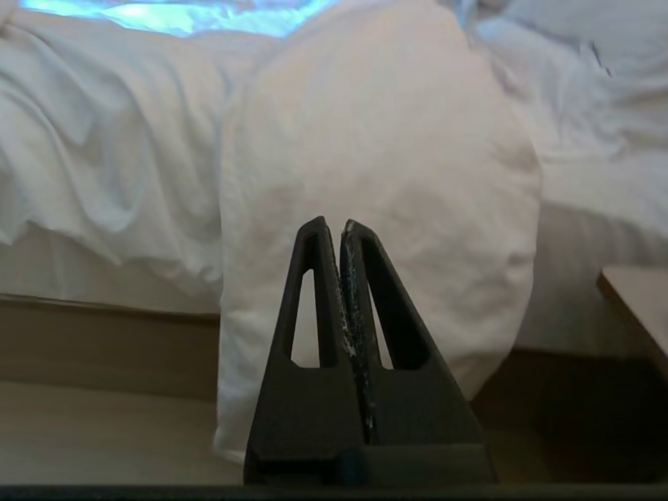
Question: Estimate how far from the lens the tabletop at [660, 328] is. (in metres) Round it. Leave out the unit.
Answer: 0.45

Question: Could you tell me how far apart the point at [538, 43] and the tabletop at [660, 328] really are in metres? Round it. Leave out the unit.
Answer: 0.64

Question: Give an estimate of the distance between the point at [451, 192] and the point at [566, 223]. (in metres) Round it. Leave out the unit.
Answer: 0.20

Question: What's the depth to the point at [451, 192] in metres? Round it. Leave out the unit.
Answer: 0.46

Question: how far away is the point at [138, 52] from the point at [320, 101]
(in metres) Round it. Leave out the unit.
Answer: 0.23

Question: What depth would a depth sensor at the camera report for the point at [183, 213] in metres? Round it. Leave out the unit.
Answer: 0.47

